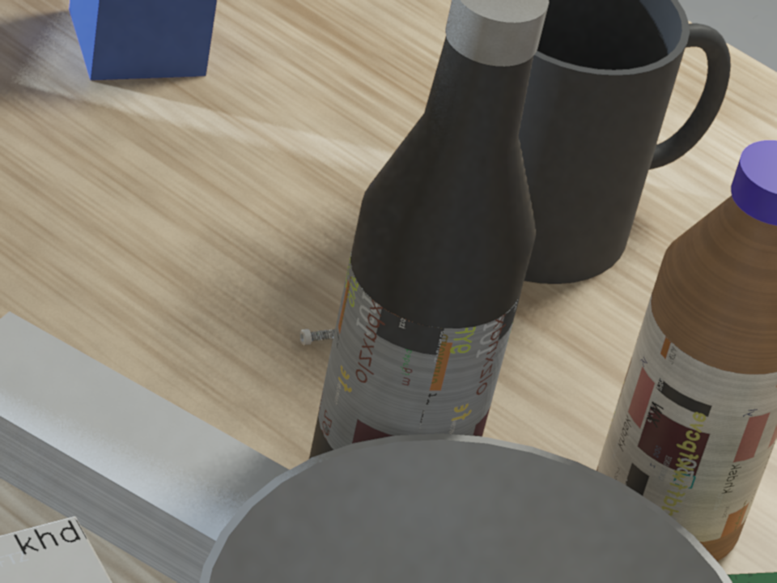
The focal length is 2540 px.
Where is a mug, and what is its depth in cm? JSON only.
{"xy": [605, 124], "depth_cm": 100.1}
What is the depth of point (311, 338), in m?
1.000
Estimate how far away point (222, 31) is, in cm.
115.0
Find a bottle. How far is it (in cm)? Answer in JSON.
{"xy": [439, 246], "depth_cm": 83.2}
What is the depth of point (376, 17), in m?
1.177
